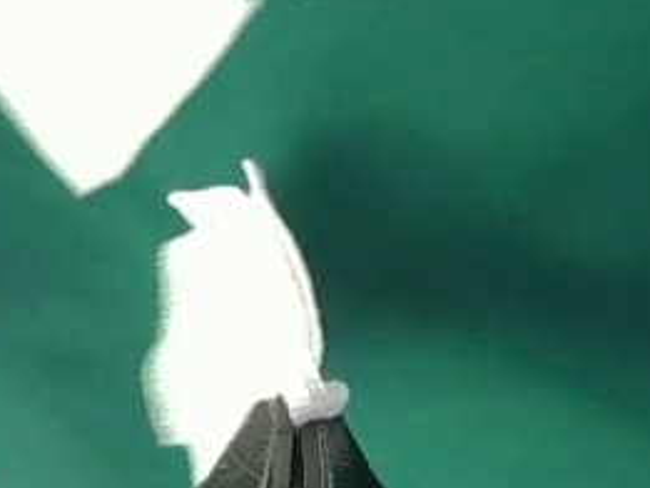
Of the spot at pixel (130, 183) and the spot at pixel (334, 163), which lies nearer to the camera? the spot at pixel (334, 163)
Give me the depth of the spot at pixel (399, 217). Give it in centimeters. 15.1 centimeters
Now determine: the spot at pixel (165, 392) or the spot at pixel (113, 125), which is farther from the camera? the spot at pixel (165, 392)
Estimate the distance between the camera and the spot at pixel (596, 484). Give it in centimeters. 16.2 centimeters
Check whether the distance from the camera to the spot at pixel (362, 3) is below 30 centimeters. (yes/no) yes
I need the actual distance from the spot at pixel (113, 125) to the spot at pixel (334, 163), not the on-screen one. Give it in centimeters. 5.4 centimeters
